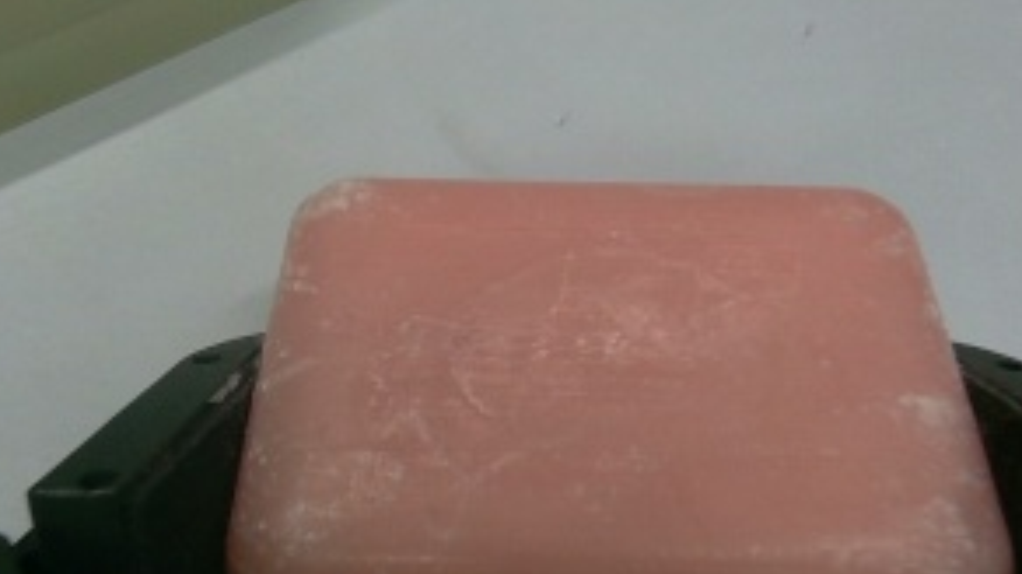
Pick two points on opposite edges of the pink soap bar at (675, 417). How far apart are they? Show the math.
Physical size ≈ 6.7 cm
Endpoints: (252, 410), (969, 422)
Size in the image = √((969 - 252)² + (422 - 410)²) = 717 px
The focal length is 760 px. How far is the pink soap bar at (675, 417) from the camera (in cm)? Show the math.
Depth = focal length × physical size / size in the image = 760 × 6.7 / 717 = 7.1 cm
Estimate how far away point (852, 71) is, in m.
0.14
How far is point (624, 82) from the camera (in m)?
0.14
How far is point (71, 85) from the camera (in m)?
0.13
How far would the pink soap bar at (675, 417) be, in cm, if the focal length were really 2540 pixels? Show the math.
Depth = focal length × physical size / size in the image = 2540 × 6.7 / 717 = 23.7 cm
